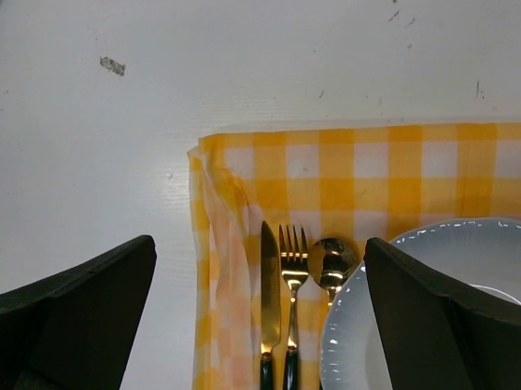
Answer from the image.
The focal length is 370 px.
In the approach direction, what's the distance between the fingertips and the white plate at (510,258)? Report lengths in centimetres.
4.2 centimetres

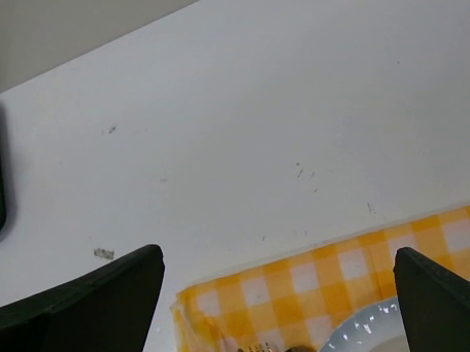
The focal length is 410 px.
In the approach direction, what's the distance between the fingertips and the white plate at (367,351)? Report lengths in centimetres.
4.4 centimetres

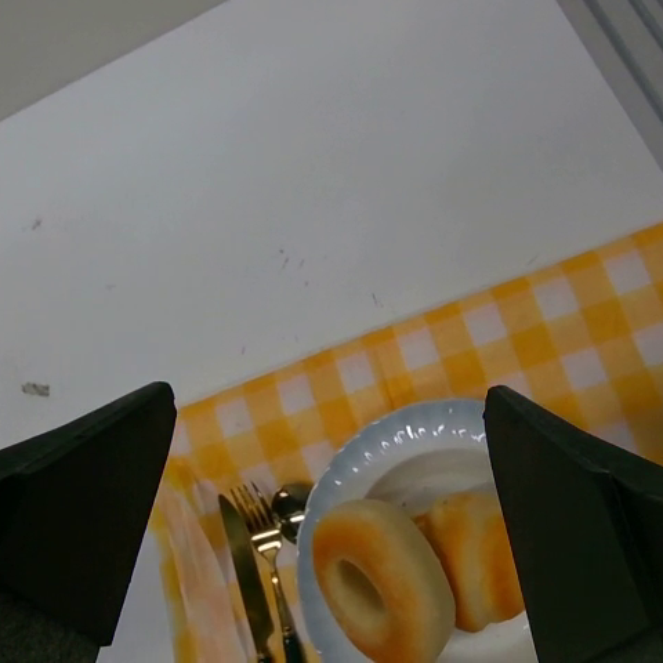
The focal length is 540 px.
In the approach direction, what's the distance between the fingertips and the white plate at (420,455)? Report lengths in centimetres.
8.7 centimetres

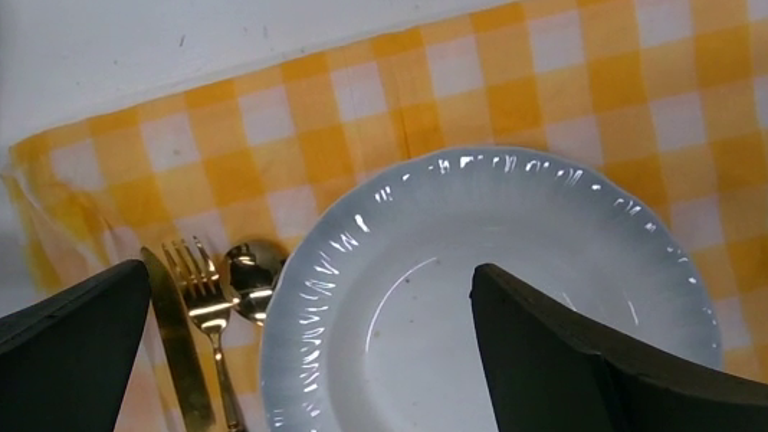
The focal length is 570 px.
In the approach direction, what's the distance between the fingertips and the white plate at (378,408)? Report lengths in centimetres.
2.4 centimetres

